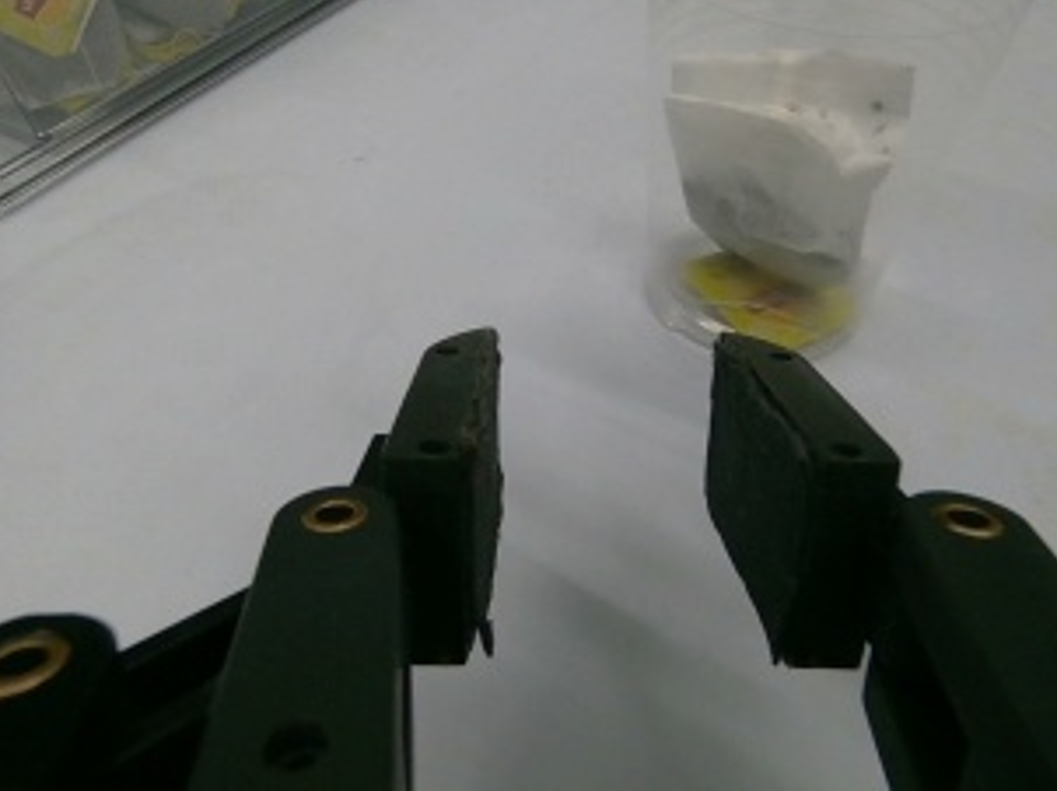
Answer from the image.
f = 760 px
What's the actual width across the teabag at (778,169)? A rough figure will do.
=> around 0.04 m
So how far away from us is the teabag at (778,169) in this picture? A rough figure will do.
=> around 0.13 m
